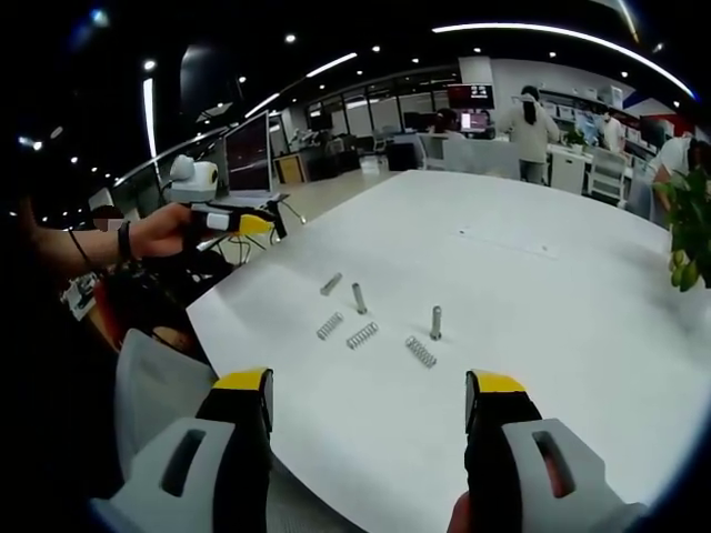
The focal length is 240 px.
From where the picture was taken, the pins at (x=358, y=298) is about 37.3cm away.
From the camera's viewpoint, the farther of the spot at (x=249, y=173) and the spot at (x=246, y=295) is the spot at (x=249, y=173).
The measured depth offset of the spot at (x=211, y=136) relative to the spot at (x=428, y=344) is 413.2cm.
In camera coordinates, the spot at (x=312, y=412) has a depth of 25.8cm.
